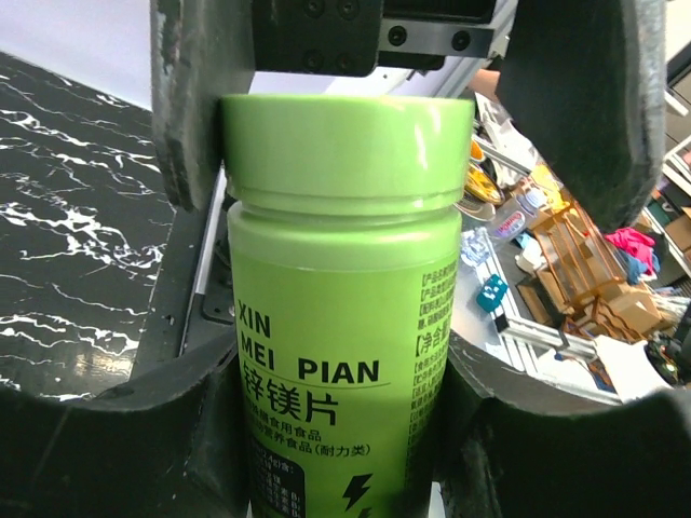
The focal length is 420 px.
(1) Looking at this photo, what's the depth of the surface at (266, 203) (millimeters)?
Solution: 71 millimeters
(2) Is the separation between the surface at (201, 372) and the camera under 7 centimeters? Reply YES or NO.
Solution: NO
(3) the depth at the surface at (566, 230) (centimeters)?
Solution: 254 centimeters
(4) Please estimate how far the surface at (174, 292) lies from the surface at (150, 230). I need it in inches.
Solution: 3 inches
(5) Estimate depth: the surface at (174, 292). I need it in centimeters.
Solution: 47 centimeters
